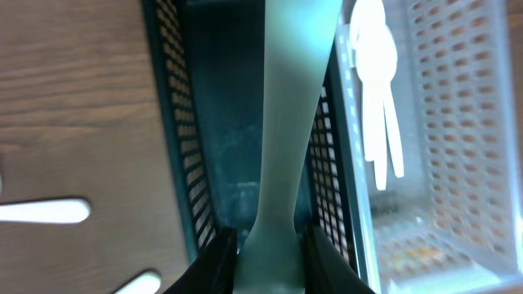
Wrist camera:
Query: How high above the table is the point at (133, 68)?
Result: approximately 0.0 cm
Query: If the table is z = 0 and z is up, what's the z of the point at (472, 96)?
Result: approximately 6.7 cm
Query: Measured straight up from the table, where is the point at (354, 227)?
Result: approximately 8.7 cm
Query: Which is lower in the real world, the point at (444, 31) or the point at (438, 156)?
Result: the point at (438, 156)
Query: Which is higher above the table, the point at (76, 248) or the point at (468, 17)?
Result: the point at (468, 17)
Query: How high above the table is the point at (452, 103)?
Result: approximately 4.8 cm
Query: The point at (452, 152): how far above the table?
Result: approximately 4.1 cm
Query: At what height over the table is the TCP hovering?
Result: approximately 18.0 cm
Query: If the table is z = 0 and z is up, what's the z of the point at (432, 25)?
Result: approximately 3.8 cm
